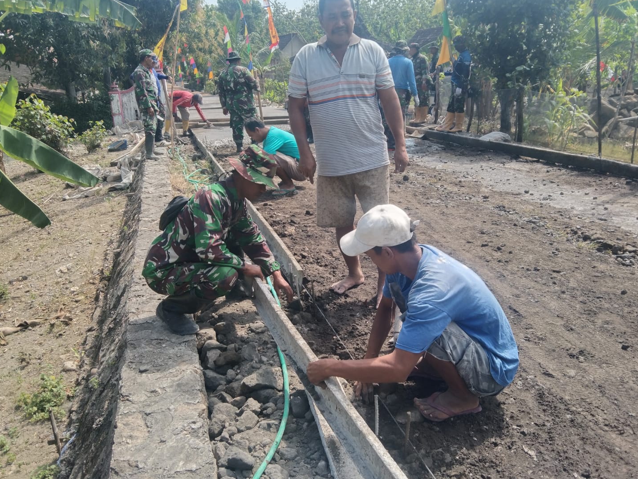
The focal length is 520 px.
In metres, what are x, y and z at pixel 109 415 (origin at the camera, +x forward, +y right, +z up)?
(2.77, -1.12, -0.94)

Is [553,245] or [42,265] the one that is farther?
[42,265]

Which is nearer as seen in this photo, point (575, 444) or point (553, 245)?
point (575, 444)

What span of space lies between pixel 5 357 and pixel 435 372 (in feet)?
11.4

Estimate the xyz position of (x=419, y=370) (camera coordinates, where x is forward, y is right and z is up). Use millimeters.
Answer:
(3010, 582, -758)

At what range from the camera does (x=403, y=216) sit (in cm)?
247

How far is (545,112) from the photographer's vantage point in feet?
33.5

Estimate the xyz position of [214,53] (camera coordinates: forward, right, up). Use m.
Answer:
(32.66, -6.56, 11.64)

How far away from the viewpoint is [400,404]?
2.91 metres

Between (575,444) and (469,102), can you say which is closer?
(575,444)

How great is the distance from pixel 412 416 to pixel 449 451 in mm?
243

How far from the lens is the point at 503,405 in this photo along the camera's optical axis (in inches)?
111

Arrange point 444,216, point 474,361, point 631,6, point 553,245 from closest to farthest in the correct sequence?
point 474,361
point 553,245
point 444,216
point 631,6

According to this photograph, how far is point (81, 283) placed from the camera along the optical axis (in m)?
5.55

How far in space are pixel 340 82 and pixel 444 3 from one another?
29.1ft

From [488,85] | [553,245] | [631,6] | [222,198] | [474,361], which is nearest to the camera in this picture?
[474,361]

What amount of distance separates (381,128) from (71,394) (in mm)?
2887

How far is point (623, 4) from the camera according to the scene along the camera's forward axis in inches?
444

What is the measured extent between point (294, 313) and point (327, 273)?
783mm

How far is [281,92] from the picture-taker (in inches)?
1129

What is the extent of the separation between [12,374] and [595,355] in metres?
4.11

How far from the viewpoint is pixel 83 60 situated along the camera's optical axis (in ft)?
54.6

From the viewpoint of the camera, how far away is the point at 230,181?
337cm
